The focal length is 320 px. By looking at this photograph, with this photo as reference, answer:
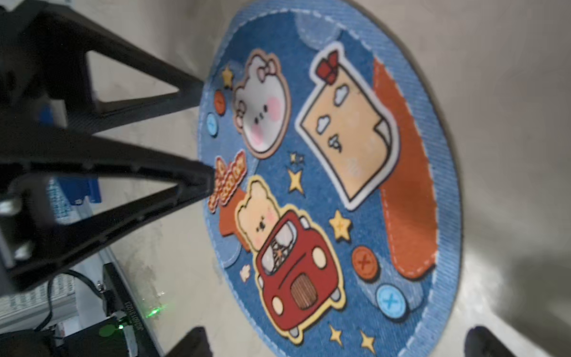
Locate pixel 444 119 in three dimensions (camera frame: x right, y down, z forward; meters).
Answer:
(0.054, -0.019, 0.101)

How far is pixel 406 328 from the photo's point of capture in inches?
5.00

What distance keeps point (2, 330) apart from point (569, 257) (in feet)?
2.990

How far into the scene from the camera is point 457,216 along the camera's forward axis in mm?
103

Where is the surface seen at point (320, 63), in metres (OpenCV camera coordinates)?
(0.016, -0.048, 0.140)

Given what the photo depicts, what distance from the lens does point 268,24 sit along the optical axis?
0.163m

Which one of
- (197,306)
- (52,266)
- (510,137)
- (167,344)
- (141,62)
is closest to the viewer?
(510,137)

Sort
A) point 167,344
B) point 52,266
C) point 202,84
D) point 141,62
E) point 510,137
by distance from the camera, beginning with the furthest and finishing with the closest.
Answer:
point 167,344
point 202,84
point 141,62
point 52,266
point 510,137

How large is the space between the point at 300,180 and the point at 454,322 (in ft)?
0.290

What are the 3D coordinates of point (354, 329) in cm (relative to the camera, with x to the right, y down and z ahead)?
(3.3, 6.6, 15.0)

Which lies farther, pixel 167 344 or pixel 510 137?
pixel 167 344

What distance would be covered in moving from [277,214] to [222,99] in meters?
0.076

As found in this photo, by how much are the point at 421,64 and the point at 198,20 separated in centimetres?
15.9

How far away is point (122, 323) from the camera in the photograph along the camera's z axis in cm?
42.9

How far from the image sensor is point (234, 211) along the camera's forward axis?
0.217 metres

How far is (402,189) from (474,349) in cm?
5.4

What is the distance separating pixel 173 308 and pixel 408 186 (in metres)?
0.286

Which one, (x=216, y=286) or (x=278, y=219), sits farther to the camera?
(x=216, y=286)

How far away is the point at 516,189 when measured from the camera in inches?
3.44

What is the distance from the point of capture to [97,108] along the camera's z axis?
21.3 centimetres

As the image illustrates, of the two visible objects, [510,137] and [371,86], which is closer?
[510,137]

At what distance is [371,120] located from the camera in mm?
124

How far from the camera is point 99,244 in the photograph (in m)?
0.154
